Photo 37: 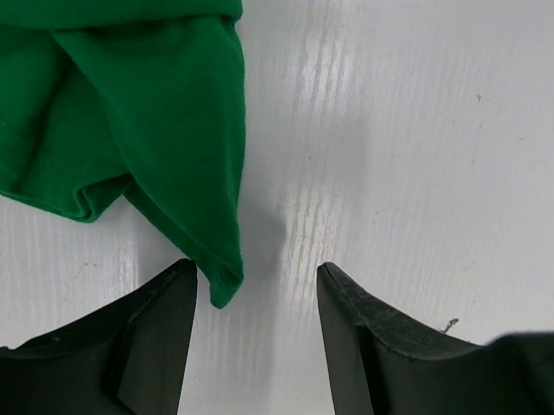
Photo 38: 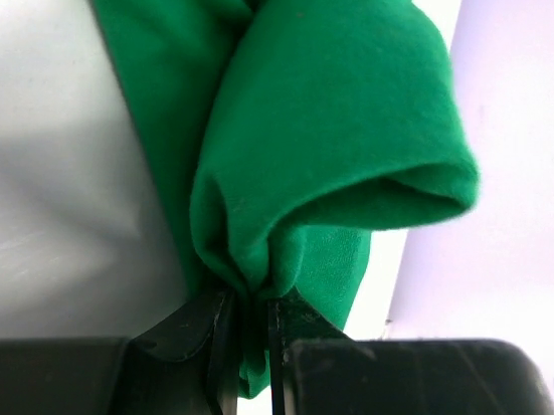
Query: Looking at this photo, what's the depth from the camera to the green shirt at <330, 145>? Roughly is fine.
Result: 10 centimeters
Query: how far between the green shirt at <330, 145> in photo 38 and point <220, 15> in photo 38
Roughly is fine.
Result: 6 centimeters
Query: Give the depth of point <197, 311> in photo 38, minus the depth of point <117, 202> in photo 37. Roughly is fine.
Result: -7 centimeters
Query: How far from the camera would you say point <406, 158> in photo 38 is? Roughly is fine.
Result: 9 centimeters
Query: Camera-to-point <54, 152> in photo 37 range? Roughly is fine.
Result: 14 centimeters
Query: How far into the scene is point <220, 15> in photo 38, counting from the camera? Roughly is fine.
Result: 12 centimeters
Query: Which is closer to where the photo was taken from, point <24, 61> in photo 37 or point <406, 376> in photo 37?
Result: point <406, 376> in photo 37
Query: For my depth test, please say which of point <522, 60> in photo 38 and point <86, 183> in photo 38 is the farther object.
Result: point <522, 60> in photo 38
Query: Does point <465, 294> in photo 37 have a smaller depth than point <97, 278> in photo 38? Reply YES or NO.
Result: NO
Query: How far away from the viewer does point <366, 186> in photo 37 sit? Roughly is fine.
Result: 18 centimeters
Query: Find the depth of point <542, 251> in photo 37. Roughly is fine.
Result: 20 centimeters
